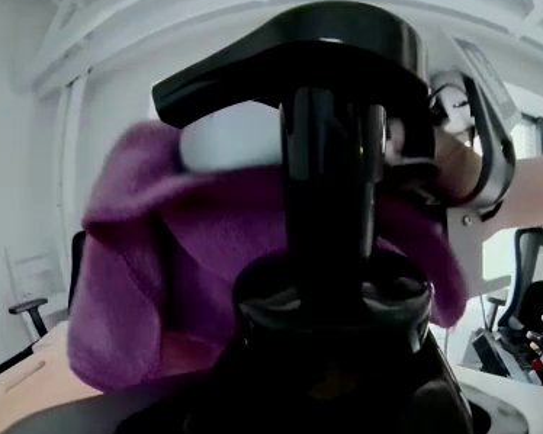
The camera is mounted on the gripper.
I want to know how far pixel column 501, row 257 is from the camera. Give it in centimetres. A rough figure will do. Close to 90 centimetres.
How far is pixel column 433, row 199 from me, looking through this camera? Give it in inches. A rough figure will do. It's roughly 4 inches from the lens.
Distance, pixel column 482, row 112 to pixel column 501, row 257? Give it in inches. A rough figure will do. About 63 inches apart.
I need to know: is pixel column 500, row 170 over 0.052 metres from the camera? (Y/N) Y
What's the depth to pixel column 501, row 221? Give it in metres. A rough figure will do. Looks like 0.10 metres.
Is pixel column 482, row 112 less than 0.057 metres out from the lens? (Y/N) N
